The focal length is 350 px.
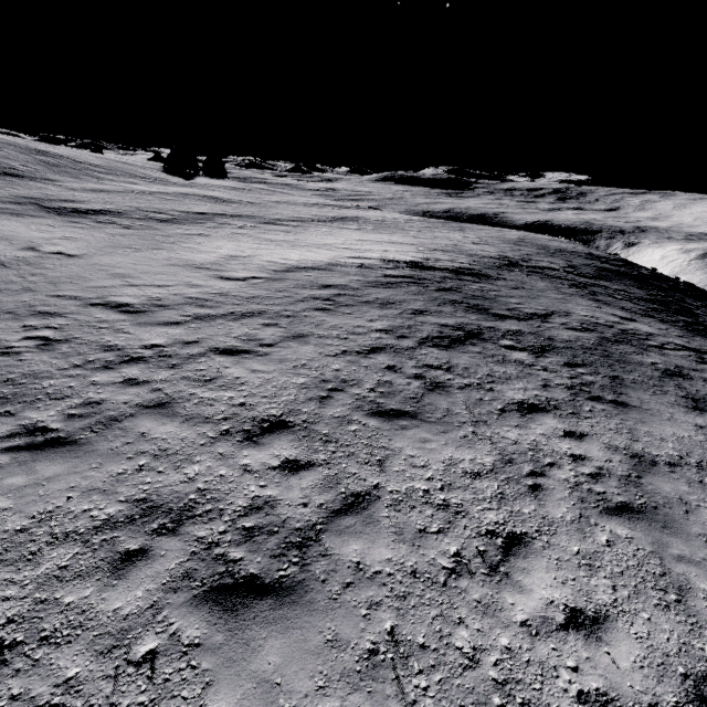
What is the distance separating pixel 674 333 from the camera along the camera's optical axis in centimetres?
1695

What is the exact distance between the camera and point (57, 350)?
26.5ft

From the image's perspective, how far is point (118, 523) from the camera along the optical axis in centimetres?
446

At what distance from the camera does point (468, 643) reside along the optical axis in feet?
12.1

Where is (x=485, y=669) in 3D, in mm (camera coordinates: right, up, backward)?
(1308, -3135, -3502)

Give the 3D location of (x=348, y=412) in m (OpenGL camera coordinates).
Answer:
(-0.10, -1.18, -7.07)

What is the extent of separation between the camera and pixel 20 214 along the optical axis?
20.8m

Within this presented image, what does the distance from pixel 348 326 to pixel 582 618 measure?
8444mm

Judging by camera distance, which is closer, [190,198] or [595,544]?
[595,544]

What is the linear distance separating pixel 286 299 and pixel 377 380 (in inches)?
231

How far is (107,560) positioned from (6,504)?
5.90 ft

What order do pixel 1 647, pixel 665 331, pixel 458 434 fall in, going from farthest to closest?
1. pixel 665 331
2. pixel 458 434
3. pixel 1 647

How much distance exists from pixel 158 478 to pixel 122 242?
57.7 feet

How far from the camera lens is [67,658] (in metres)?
3.25

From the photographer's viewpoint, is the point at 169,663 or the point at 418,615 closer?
the point at 169,663

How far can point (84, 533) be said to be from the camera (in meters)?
4.31

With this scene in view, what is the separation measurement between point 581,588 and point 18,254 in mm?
20367

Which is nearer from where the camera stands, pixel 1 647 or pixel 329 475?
pixel 1 647

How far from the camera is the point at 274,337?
386 inches

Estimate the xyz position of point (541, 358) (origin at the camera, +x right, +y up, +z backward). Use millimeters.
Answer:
(5774, -152, -10836)

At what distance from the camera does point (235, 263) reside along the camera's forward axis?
16703 millimetres

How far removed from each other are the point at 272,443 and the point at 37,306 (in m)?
9.12

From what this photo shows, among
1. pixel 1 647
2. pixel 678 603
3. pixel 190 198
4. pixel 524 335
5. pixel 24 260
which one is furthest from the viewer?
pixel 190 198
